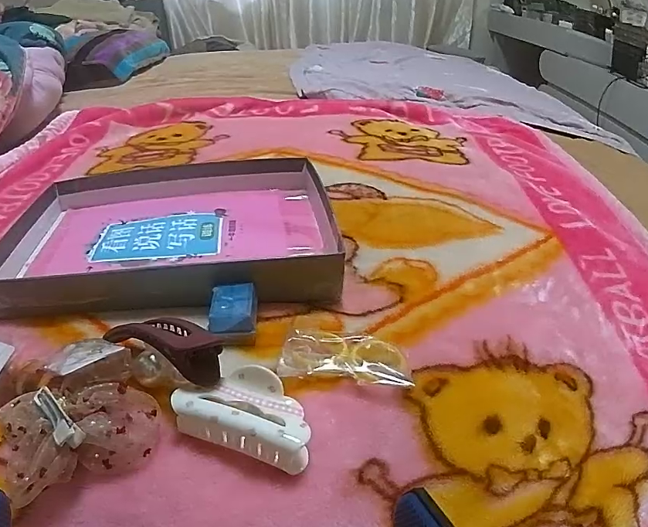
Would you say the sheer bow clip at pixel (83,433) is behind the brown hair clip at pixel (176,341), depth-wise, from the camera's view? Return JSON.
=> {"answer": false}
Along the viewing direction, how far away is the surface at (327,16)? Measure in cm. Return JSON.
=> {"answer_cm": 260.5}
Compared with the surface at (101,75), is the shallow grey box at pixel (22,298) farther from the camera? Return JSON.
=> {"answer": false}
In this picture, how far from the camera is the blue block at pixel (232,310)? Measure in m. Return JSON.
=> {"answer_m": 0.311}
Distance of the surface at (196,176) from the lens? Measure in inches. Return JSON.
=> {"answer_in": 20.7}
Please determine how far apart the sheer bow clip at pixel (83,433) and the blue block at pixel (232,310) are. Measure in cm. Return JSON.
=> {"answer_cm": 13.5}
